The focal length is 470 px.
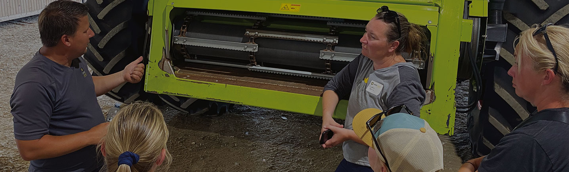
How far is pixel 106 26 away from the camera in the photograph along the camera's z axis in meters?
3.01

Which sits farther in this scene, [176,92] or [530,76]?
[176,92]

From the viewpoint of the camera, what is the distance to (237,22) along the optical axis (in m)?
2.98

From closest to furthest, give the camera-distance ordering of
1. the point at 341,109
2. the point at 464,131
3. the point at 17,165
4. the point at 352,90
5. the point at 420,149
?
the point at 420,149
the point at 352,90
the point at 341,109
the point at 17,165
the point at 464,131

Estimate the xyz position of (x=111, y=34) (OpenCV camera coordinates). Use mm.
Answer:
(-1106, -330, 2992)

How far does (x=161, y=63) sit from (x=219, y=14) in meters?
0.47

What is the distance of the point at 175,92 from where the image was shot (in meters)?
2.80

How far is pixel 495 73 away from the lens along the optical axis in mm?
2750

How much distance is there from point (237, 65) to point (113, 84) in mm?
833

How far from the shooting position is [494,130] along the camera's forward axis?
2863mm

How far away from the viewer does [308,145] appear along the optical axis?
342 centimetres

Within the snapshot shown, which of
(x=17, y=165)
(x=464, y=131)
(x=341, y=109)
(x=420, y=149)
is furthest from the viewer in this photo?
(x=464, y=131)

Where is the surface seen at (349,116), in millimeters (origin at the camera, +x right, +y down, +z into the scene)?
(292, 137, 2115)

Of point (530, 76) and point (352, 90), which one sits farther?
point (352, 90)

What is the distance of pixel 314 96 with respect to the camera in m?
2.55

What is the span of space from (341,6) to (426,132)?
128cm

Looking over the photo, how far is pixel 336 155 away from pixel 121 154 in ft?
6.74

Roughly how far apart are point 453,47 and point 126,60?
2039 mm

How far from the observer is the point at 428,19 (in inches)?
93.7

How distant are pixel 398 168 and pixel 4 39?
6622mm

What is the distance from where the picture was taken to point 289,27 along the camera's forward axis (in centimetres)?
285

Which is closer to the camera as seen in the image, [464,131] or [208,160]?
[208,160]

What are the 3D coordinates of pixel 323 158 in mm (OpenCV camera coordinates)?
(269, 501, 3230)
